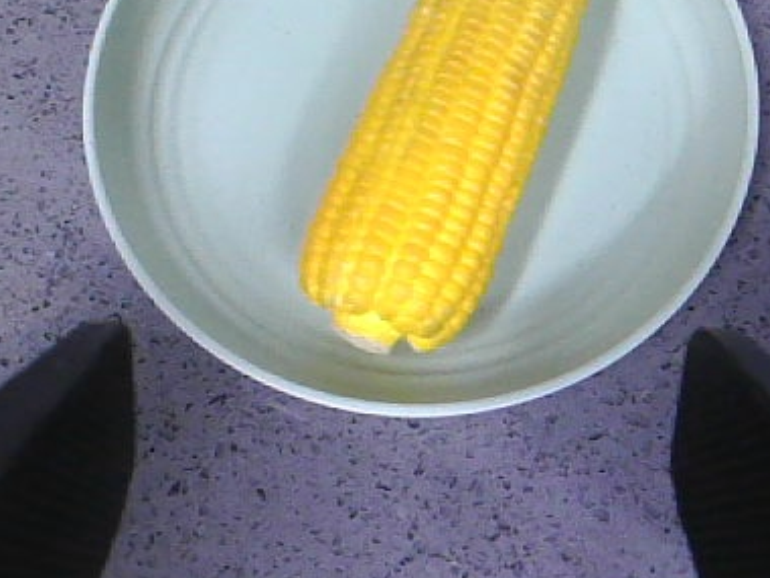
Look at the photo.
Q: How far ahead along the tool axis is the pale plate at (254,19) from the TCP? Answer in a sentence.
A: Only counting the approach direction, the pale plate at (254,19) is forward of the fingertip plane by 21.6 cm.
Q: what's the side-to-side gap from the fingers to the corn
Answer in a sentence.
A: Relative to the jaws, the side-to-side position of the corn is 0.3 cm to the right.
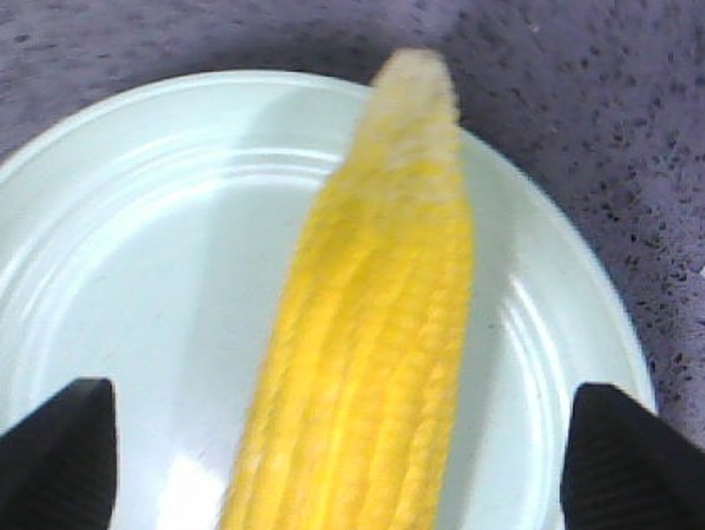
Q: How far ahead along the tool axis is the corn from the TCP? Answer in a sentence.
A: Only counting the approach direction, the corn is forward of the fingertip plane by 3.5 cm.
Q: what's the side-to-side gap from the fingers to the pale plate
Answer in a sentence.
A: Relative to the jaws, the side-to-side position of the pale plate is 6.2 cm to the left.
